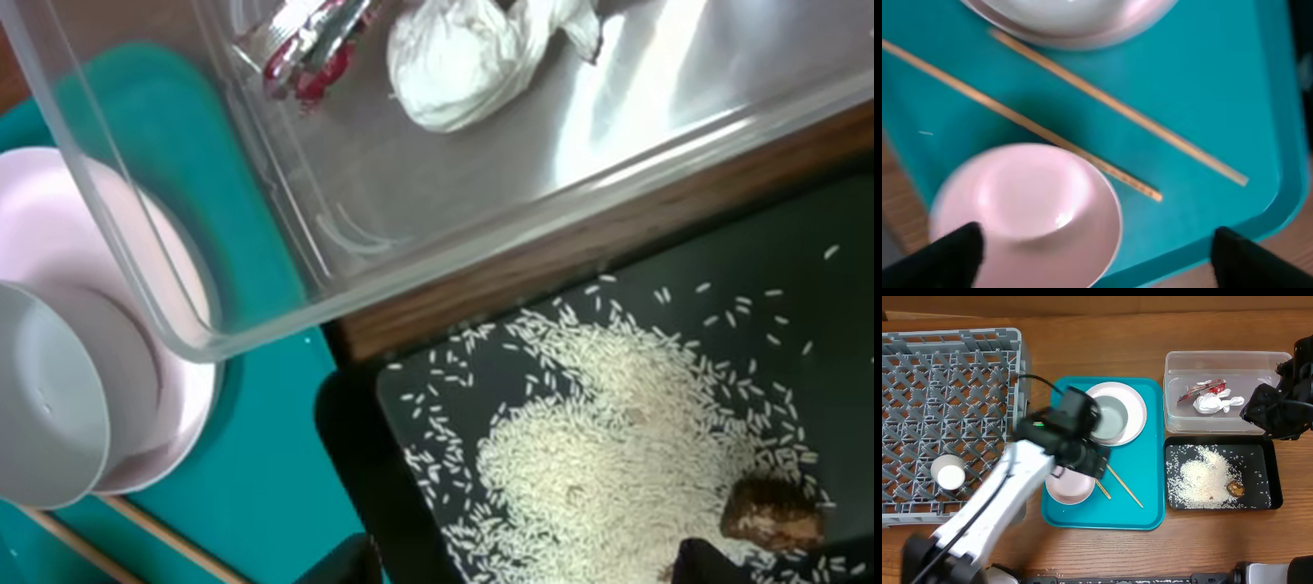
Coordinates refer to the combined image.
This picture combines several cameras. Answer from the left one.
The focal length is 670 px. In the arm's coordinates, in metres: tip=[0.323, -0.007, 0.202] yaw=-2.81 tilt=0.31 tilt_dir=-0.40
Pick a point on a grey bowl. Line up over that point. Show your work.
Grey bowl: pixel (15, 391)
Going straight down, the gripper lands at: (634, 305)
Offset right in the picture ≈ -0.342 m
Offset up in the picture ≈ -0.064 m
Picture right, in the arm's axes = (cos(yaw), sin(yaw)) = (cos(-2.81), sin(-2.81)) = (-0.946, -0.326)
Picture up, in the arm's axes = (-sin(yaw), cos(yaw)) = (0.326, -0.946)
Move = offset right × picture right + offset up × picture up = -0.342 × (-0.946, -0.326) + (-0.064) × (0.326, -0.946) = (0.303, 0.172) m
Target = tip + move = (0.323, -0.007) + (0.303, 0.172) = (0.626, 0.165) m
Distance to move = √(0.303² + 0.172²) = 0.348 m
Lined up before moving (within 0.02 m)? 0.348 ≥ 0.02, so no
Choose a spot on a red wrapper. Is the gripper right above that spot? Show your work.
Red wrapper: pixel (327, 26)
Going straight down, the gripper lands at: (634, 305)
Offset right in the picture ≈ -0.109 m
Offset up in the picture ≈ 0.107 m
Picture right, in the arm's axes = (cos(yaw), sin(yaw)) = (cos(-2.81), sin(-2.81)) = (-0.946, -0.326)
Picture up, in the arm's axes = (-sin(yaw), cos(yaw)) = (0.326, -0.946)
Move = offset right × picture right + offset up × picture up = -0.109 × (-0.946, -0.326) + 0.107 × (0.326, -0.946) = (0.138, -0.066) m
Target = tip + move = (0.323, -0.007) + (0.138, -0.066) = (0.461, -0.073) m
Distance to move = √(0.138² + (-0.066)²) = 0.153 m
Lined up (within 0.02 m)? 0.153 ≥ 0.02, so no
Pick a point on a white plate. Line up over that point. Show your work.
White plate: pixel (68, 216)
Going straight down, the gripper lands at: (634, 305)
Offset right in the picture ≈ -0.303 m
Offset up in the picture ≈ 0.033 m
Picture right, in the arm's axes = (cos(yaw), sin(yaw)) = (cos(-2.81), sin(-2.81)) = (-0.946, -0.326)
Picture up, in the arm's axes = (-sin(yaw), cos(yaw)) = (0.326, -0.946)
Move = offset right × picture right + offset up × picture up = -0.303 × (-0.946, -0.326) + 0.033 × (0.326, -0.946) = (0.297, 0.068) m
Target = tip + move = (0.323, -0.007) + (0.297, 0.068) = (0.620, 0.061) m
Distance to move = √(0.297² + 0.068²) = 0.305 m
Lined up before moving (within 0.02 m)? 0.305 ≥ 0.02, so no
